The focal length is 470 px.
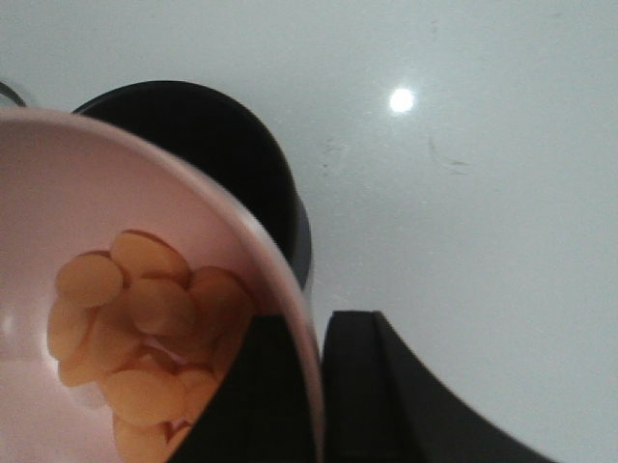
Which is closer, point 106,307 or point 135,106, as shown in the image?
point 106,307

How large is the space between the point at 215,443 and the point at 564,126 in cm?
32.7

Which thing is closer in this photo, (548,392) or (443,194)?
(548,392)

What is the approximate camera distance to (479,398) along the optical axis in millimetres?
284

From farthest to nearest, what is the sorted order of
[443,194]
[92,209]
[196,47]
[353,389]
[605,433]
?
1. [196,47]
2. [443,194]
3. [605,433]
4. [92,209]
5. [353,389]

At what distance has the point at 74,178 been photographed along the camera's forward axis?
12.9 cm

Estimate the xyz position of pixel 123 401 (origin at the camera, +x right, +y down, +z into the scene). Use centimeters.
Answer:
(-5.7, 5.7, 15.1)

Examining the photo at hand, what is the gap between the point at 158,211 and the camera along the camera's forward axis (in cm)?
14.0

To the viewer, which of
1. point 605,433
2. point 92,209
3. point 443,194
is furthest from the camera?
point 443,194

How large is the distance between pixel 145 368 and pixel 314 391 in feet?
0.27

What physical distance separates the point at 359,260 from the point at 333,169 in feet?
0.23

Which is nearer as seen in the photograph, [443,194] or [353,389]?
[353,389]

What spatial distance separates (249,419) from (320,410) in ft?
0.05

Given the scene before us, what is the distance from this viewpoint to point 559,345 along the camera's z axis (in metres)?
0.28

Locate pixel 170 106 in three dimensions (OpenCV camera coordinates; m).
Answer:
(-0.086, -0.073, 0.304)

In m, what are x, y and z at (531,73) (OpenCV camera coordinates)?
(0.158, -0.103, 0.336)

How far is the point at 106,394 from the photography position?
0.15m

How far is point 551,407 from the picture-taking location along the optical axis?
0.28 meters

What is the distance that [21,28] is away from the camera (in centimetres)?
42.8

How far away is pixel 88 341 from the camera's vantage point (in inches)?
6.07

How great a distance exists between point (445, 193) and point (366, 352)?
24.3 cm

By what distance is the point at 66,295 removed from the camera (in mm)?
152

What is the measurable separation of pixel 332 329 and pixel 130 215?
0.237 feet
